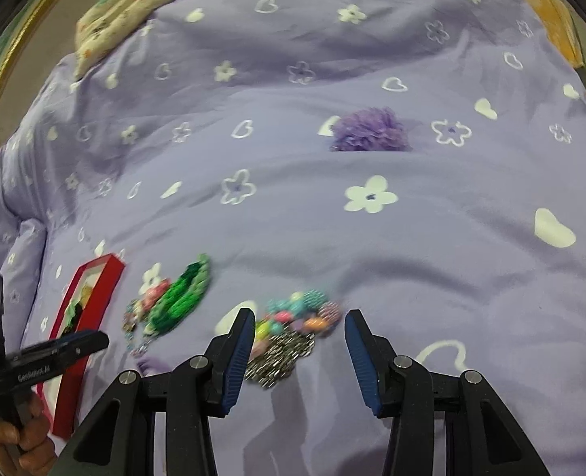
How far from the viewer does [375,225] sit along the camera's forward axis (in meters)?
0.171

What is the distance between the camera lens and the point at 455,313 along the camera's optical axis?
0.379 ft

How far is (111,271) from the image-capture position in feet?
0.924

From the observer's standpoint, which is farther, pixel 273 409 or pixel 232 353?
pixel 273 409

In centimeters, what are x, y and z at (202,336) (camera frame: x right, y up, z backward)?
(-7.2, -7.7, -17.6)

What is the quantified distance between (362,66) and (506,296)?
369 mm

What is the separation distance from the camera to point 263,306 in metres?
0.171

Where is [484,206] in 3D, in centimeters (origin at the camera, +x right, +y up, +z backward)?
(13.8, 2.5, -13.9)

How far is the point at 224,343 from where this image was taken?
8.8cm

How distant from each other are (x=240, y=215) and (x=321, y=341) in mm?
150

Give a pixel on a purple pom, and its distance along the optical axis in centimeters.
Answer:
(369, 131), 21.1 centimeters

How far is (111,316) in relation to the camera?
0.245 meters

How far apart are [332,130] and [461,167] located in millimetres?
137

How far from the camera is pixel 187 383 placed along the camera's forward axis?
63mm

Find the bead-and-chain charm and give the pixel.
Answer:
(292,329)

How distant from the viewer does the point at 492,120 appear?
235 millimetres

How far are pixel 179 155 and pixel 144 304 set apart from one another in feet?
0.932

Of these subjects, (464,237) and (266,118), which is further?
(266,118)

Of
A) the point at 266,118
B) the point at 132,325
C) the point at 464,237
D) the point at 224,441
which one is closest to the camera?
the point at 224,441
